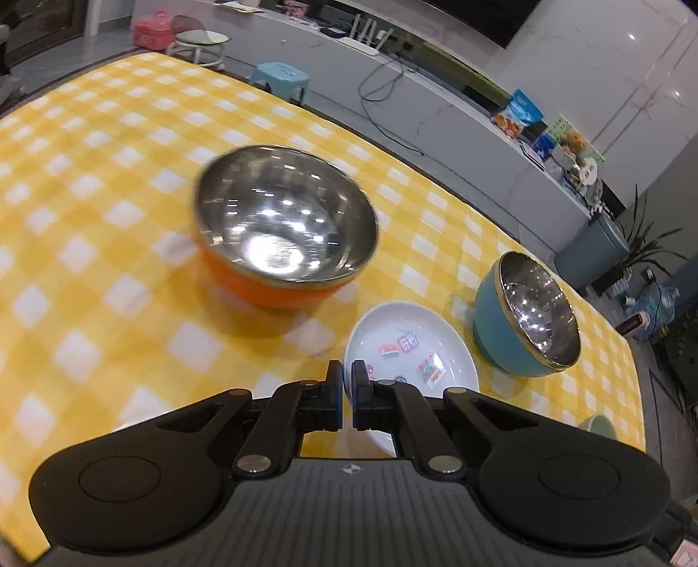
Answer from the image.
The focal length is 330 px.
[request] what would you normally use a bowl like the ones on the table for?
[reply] a bowl is normally used for holding or serving food.
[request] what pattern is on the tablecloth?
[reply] yellow and white checks
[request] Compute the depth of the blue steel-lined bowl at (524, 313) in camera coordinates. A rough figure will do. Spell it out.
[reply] twenty-nine centimetres
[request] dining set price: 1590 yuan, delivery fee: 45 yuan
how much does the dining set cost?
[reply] the dining set costs 1590 yuan.
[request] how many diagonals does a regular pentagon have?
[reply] a regular pentagon has five diagonals.
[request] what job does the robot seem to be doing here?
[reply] handling dishes on a table
